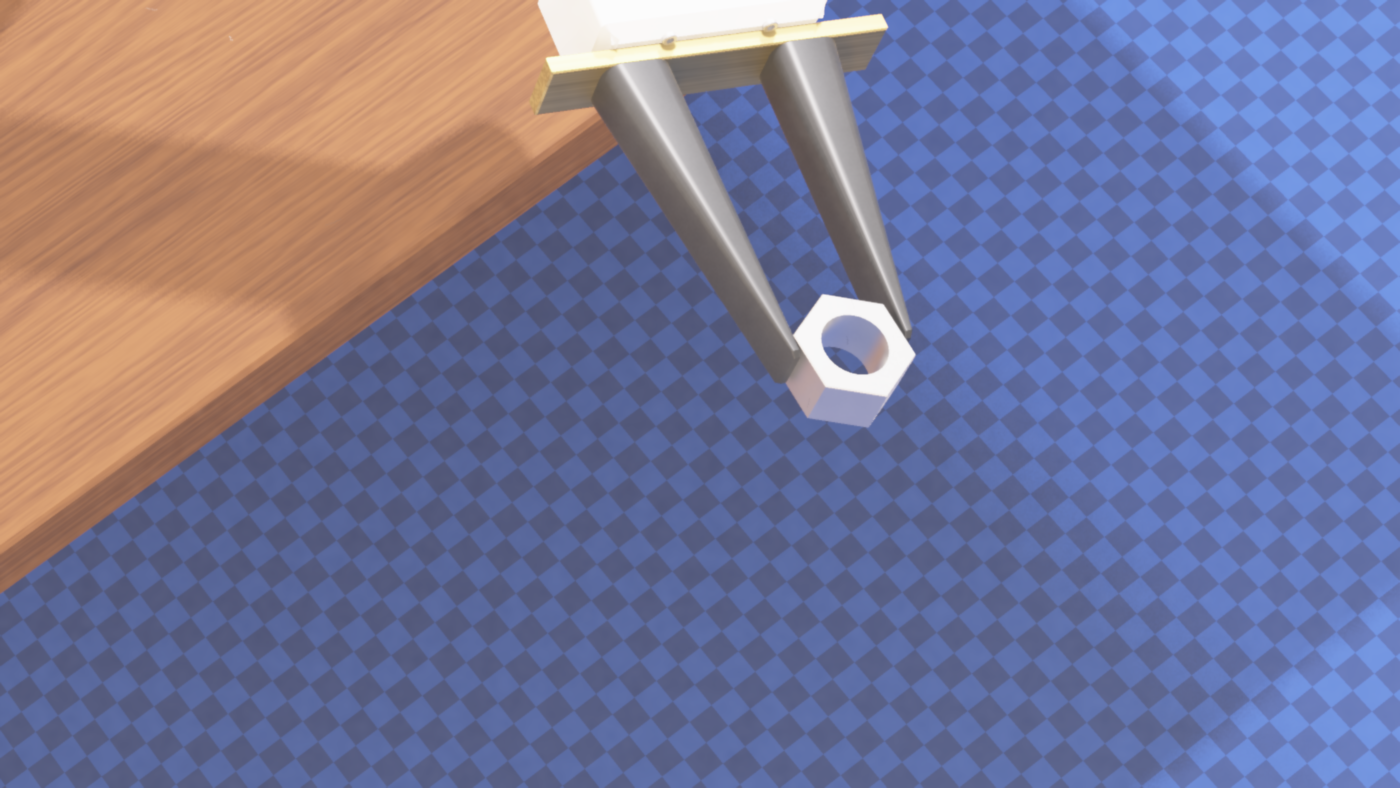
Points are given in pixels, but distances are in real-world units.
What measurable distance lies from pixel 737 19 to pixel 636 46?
0.111ft

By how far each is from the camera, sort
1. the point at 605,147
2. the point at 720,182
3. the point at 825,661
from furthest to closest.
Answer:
the point at 825,661 → the point at 605,147 → the point at 720,182

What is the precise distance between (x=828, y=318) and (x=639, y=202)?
981 millimetres

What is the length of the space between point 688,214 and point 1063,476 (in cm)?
89.6

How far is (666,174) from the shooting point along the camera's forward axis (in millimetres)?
972

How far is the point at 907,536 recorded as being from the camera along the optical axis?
1832mm

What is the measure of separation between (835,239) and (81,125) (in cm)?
38.1

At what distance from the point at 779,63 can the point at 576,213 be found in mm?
931

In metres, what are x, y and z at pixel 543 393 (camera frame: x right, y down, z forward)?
(-0.089, 0.000, 1.889)

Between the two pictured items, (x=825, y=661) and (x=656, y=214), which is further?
(x=656, y=214)

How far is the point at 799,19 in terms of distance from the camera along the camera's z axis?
1.010 m

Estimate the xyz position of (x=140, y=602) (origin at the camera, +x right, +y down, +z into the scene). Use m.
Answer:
(-0.314, 0.117, 1.866)

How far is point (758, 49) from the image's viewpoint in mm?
1004

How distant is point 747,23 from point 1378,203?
0.951 meters

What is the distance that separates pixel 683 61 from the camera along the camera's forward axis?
99.5cm

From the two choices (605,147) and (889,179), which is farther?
(889,179)

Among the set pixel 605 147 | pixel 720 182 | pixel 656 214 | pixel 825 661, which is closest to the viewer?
pixel 720 182

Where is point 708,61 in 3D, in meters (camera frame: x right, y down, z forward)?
(0.003, -0.100, 1.000)

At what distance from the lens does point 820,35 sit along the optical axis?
3.321 ft

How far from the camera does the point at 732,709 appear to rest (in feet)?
5.918

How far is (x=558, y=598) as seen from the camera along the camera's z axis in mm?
1840

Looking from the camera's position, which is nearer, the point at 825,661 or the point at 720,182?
the point at 720,182

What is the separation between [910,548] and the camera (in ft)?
6.001
